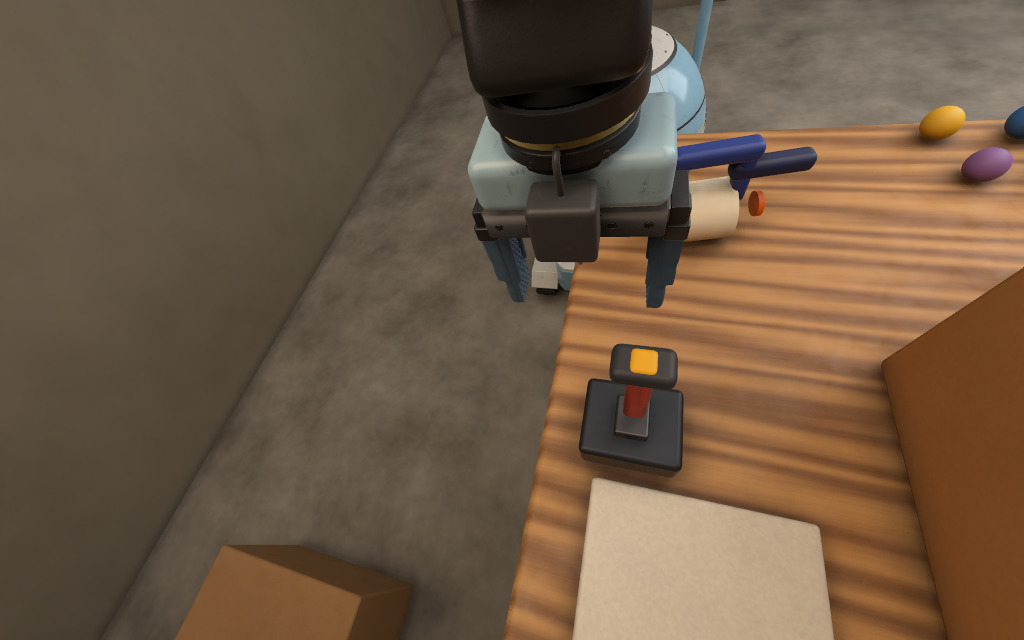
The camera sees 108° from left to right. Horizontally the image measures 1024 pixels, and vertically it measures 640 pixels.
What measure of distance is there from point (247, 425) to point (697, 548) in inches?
67.91

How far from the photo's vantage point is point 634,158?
15.8 cm

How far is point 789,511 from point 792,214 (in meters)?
0.474

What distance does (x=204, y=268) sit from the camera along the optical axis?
4.686ft

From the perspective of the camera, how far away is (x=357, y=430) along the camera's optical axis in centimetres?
142.4

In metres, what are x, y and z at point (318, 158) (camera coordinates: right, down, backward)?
(-0.970, -0.810, -1.879)

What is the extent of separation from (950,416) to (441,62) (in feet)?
10.906

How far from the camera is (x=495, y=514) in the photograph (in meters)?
1.176

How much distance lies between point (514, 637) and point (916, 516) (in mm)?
463

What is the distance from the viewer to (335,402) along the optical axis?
1507 millimetres

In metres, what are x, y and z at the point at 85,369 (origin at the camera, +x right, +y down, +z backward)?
(-1.297, 0.150, -1.139)

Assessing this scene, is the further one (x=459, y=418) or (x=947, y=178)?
(x=459, y=418)

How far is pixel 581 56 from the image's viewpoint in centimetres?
12.6

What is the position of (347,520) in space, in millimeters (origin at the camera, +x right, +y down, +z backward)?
(-554, 676, -1263)

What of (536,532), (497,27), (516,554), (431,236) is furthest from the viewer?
(431,236)

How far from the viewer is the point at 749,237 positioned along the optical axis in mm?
630

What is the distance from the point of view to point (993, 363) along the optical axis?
337mm

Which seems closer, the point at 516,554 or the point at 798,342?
the point at 798,342

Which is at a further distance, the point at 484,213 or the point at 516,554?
the point at 516,554

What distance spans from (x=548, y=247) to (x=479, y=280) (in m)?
1.503

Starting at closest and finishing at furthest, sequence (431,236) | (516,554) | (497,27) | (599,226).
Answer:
(497,27) < (599,226) < (516,554) < (431,236)

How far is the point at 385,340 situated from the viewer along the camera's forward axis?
5.287 ft

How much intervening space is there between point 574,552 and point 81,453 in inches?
61.53
